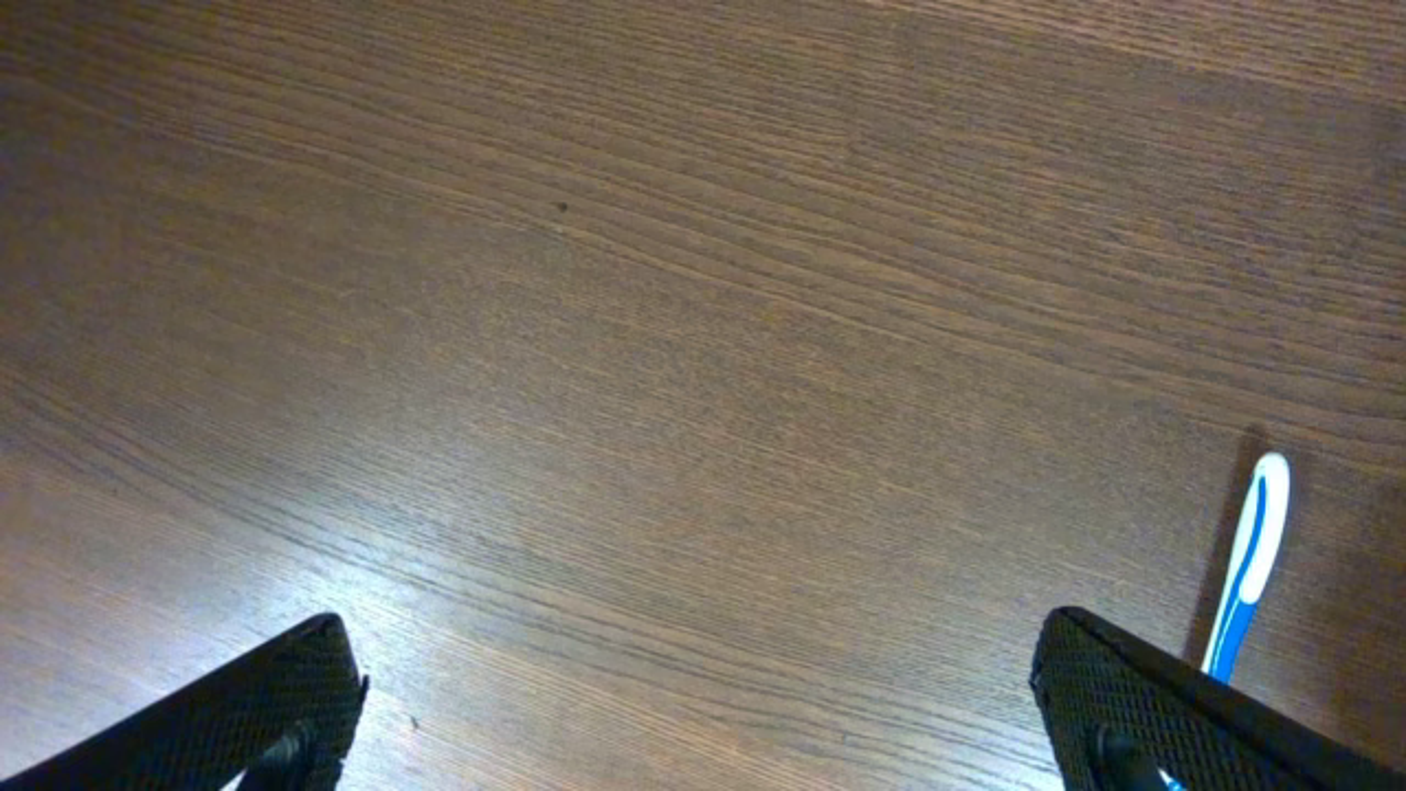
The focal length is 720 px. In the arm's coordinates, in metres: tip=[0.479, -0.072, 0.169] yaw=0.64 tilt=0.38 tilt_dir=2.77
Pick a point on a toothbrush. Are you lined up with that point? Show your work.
Toothbrush: at (1266, 497)
Where the gripper would land: (800, 426)
Offset right in the picture ≈ 0.153 m
Offset up in the picture ≈ -0.015 m
Picture right, in the arm's axes = (cos(yaw), sin(yaw)) = (cos(0.64), sin(0.64)) = (0.802, 0.597)
Picture up, in the arm's axes = (-sin(yaw), cos(yaw)) = (-0.597, 0.802)
Move = offset right × picture right + offset up × picture up = 0.153 × (0.802, 0.597) + (-0.015) × (-0.597, 0.802) = (0.132, 0.079) m
Target = tip + move = (0.479, -0.072) + (0.132, 0.079) = (0.611, 0.007) m
Distance to move = √(0.132² + 0.079²) = 0.154 m
Lined up (within 0.02 m)? 0.154 ≥ 0.02, so no
